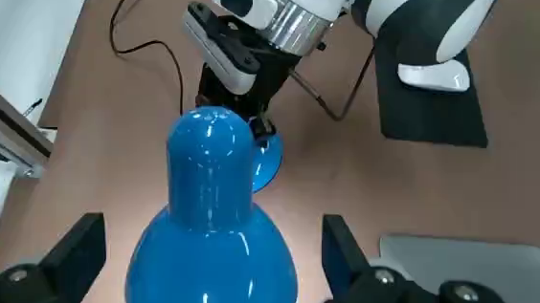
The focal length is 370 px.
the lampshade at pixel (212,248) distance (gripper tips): 1.8 cm
